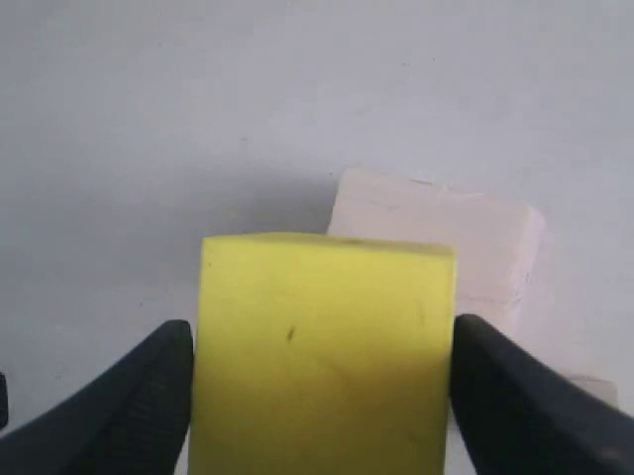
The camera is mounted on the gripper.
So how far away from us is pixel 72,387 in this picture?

42.9 cm

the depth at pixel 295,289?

10.2 cm

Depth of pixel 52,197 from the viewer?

46.1 cm

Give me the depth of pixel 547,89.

25.3 cm

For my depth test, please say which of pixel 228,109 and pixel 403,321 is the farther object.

Pixel 228,109

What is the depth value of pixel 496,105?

26.5 cm

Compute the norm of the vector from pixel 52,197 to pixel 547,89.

42.3 cm

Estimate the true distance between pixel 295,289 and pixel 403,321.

2.3 cm

